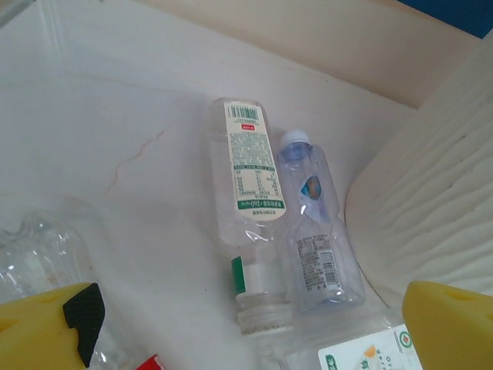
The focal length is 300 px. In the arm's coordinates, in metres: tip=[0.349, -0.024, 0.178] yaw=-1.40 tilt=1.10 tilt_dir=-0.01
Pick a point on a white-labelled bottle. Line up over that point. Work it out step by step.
White-labelled bottle: at (248, 166)
Going straight down, the gripper lands at: (179, 356)
Offset right in the picture ~ 0.030 m
Offset up in the picture ~ 0.130 m
Picture right, in the arm's axes = (cos(yaw), sin(yaw)) = (cos(-1.40), sin(-1.40)) = (0.170, -0.985)
Picture up, in the arm's axes = (-sin(yaw), cos(yaw)) = (0.985, 0.170)
Move = offset right * picture right + offset up * picture up = 0.030 * (0.170, -0.985) + 0.130 * (0.985, 0.170) = (0.133, -0.007) m
New position = tip + move = (0.349, -0.024) + (0.133, -0.007) = (0.482, -0.031) m
Length of the move = sqrt(0.133**2 + (-0.007)**2) = 0.133 m
Already lined up (within 0.02 m)? 0.133 >= 0.02, so no
